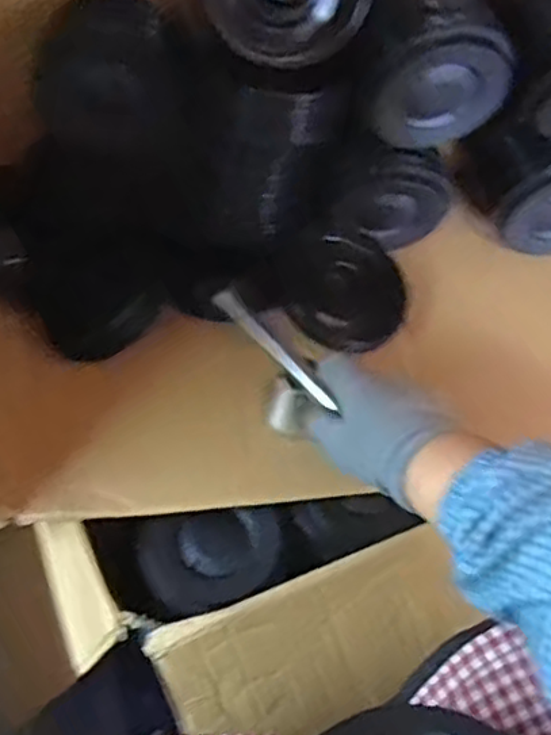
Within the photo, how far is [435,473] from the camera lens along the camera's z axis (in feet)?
1.597

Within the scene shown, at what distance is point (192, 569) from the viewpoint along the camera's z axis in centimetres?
63.0

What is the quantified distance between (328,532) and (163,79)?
1.334 ft

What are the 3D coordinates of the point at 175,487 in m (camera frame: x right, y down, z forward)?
(-0.084, 0.101, 0.650)

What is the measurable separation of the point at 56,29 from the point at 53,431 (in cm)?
32.9

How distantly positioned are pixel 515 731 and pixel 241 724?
0.233m

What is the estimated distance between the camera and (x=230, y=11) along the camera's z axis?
0.594 metres

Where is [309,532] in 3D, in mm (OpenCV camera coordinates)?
(28, 136, 645)

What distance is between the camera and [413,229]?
0.725m

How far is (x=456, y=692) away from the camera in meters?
0.475

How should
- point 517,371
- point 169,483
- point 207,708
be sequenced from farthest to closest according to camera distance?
point 517,371
point 169,483
point 207,708

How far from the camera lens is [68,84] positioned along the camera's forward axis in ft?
2.150

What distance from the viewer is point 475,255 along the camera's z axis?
2.435 ft

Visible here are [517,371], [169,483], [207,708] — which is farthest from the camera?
[517,371]

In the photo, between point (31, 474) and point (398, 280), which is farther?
point (398, 280)

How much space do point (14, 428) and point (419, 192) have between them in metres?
0.406

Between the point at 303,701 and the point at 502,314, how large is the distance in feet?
1.260

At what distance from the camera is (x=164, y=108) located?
67.8cm

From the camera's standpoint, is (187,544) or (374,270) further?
(374,270)

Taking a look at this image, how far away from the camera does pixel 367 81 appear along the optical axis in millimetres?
635

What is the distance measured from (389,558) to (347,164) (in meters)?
0.332

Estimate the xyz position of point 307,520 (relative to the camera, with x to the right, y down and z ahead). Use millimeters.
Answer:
(27, 127, 647)

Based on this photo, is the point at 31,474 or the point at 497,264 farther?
the point at 497,264
